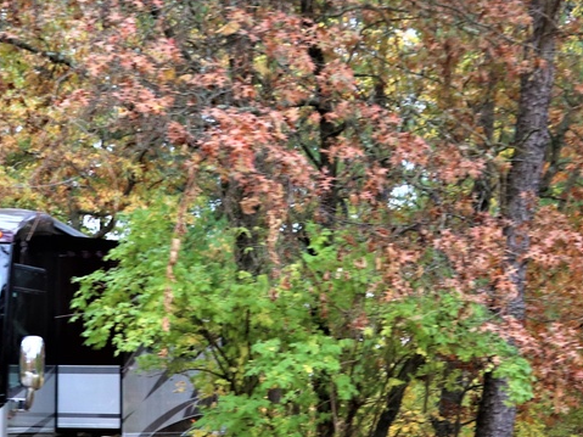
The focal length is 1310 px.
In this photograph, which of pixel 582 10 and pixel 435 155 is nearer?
pixel 435 155

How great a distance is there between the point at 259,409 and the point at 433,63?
377cm

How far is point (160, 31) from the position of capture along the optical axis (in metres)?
10.4

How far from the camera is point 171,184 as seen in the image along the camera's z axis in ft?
36.0

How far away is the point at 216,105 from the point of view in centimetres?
1021

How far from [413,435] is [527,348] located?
231 cm

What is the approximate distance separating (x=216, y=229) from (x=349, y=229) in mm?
1073

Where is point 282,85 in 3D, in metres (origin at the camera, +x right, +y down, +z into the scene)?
(-0.07, -1.06, 10.46)

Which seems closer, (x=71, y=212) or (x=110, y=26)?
(x=110, y=26)

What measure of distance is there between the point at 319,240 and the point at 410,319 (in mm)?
924

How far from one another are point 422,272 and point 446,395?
2.10 meters

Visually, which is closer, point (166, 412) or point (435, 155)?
point (435, 155)

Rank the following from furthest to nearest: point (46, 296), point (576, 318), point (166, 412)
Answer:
point (166, 412), point (46, 296), point (576, 318)

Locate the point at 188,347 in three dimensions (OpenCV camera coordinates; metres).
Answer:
(-0.83, 1.04, 10.52)

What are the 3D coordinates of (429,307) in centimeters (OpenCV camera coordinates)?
(104, 67, 1003)

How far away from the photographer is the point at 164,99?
9.46 meters

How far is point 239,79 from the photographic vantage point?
414 inches

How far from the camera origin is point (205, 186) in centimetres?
1029

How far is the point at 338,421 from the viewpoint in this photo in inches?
435

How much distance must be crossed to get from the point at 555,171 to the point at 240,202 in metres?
4.09

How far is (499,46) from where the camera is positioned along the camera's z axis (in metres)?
11.8

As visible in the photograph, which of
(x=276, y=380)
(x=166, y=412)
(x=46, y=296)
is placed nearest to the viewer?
(x=276, y=380)

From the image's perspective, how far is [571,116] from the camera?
41.7 feet
